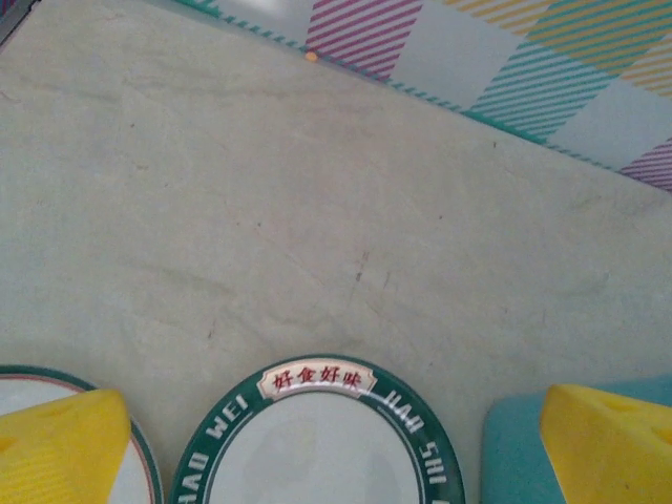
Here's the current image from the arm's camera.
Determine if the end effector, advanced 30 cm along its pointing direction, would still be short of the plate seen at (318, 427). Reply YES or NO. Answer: NO.
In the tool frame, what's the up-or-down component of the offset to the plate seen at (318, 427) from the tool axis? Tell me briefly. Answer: Offset is 15.2 cm down.
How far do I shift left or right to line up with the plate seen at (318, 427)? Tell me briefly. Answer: That's 0.8 cm to the left.
